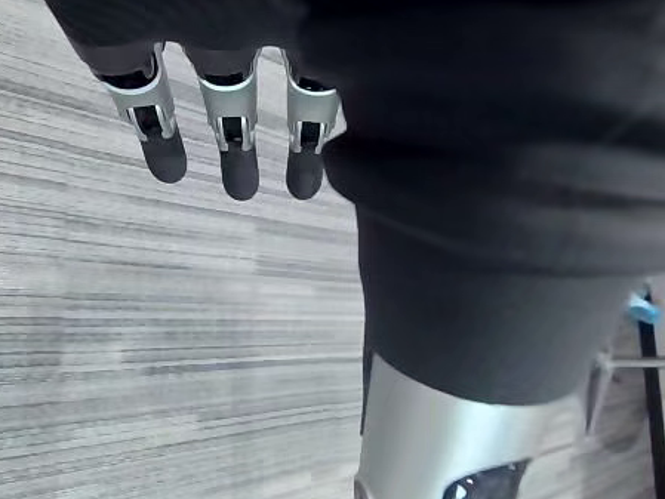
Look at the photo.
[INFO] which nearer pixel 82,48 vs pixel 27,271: pixel 82,48
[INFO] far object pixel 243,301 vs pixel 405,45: pixel 243,301
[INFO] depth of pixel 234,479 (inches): 24.6
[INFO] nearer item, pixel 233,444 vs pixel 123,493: pixel 123,493
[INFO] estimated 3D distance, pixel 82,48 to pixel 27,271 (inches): 19.5
